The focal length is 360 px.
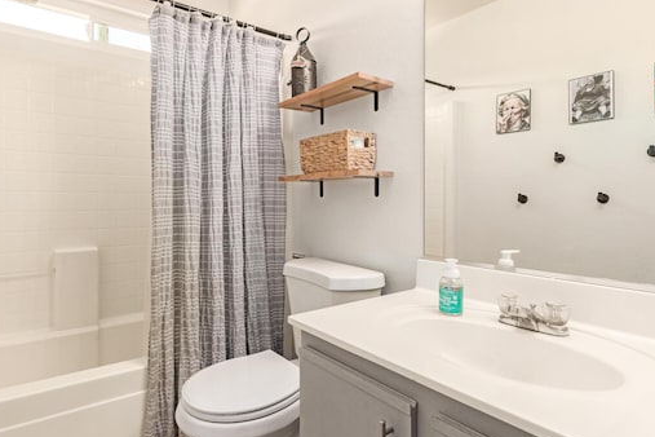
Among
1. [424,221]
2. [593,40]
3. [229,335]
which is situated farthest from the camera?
[229,335]

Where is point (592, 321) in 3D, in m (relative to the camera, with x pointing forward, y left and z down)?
(0.98, -0.65, 0.25)

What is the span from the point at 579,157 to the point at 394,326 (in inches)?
25.5

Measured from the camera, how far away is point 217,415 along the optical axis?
112 centimetres

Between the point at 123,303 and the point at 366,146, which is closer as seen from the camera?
the point at 366,146

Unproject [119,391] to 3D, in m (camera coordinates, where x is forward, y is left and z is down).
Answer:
(1.44, 0.85, 0.70)

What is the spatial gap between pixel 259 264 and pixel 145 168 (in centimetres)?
118

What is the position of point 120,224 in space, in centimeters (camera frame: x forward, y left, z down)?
(223, 134, 4)

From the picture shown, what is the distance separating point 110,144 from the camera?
85.4 inches

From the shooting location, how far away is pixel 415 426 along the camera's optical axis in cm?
72

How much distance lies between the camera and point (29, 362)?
1.85m

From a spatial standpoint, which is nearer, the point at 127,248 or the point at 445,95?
the point at 445,95

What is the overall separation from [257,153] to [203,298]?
2.40 feet

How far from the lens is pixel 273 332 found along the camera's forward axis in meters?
1.83

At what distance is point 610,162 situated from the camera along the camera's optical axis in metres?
0.95

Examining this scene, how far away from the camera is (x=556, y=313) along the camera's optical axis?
3.05 feet

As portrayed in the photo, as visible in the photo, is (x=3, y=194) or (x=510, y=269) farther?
(x=3, y=194)

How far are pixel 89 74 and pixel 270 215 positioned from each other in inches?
57.9

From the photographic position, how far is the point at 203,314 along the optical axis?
1.63 metres

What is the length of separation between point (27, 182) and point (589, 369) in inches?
100.0

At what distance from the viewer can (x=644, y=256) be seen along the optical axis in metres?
0.93

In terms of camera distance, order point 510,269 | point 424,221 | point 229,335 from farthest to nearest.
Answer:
1. point 229,335
2. point 424,221
3. point 510,269

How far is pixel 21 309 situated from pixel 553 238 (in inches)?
98.9
